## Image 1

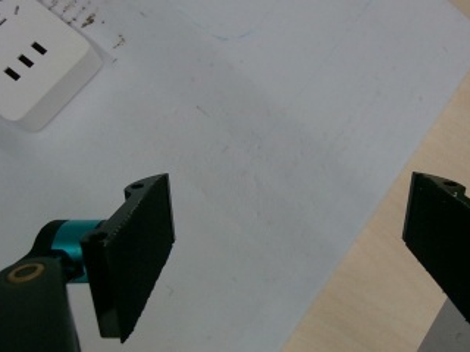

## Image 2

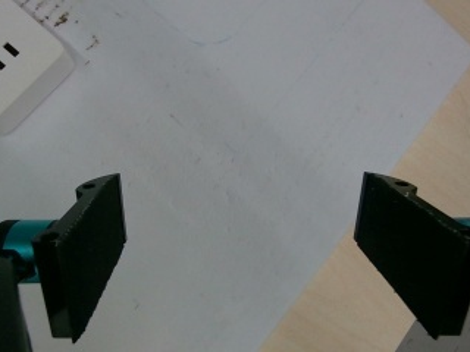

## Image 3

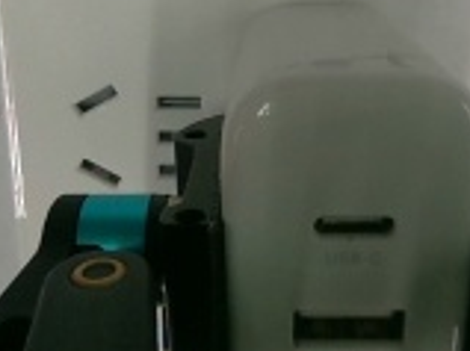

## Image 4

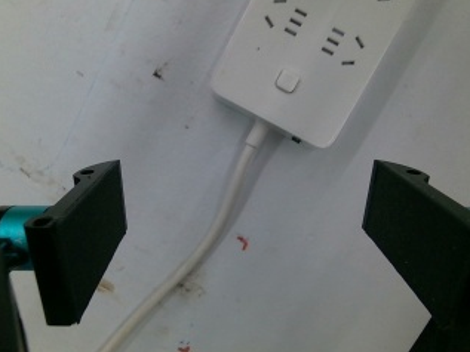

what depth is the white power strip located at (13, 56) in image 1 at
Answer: 10.1 inches
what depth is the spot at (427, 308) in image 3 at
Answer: 3.1 inches
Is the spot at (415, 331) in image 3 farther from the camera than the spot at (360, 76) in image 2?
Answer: Nope
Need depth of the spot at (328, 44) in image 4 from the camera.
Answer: 7.7 inches
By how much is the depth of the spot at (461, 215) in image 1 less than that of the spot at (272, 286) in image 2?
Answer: 7.9 inches
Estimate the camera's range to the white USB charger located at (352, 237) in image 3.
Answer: 3.0 inches
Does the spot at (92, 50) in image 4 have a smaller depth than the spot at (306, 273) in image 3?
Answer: Nope
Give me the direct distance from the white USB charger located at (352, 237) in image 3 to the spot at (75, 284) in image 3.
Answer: 1.2 inches
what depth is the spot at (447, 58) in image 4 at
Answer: 8.8 inches
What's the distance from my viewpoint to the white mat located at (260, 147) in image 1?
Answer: 11.4 inches
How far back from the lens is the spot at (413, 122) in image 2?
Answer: 12.8 inches
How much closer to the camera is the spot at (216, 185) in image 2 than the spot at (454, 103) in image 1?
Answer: 2.0 inches
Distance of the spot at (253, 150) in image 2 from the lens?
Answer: 11.3 inches
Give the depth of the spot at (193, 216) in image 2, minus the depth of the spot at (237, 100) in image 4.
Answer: 2.8 inches
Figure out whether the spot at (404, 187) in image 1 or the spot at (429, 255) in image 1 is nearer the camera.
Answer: The spot at (429, 255) in image 1
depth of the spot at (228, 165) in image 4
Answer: 9.1 inches
